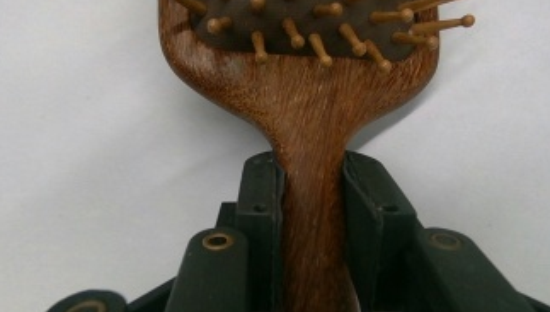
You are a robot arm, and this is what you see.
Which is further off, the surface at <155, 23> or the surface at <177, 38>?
The surface at <155, 23>

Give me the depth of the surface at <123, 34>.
13.2cm

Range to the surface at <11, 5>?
14.0cm

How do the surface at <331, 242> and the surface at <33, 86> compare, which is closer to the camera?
The surface at <331, 242>

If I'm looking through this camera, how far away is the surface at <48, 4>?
13.8cm

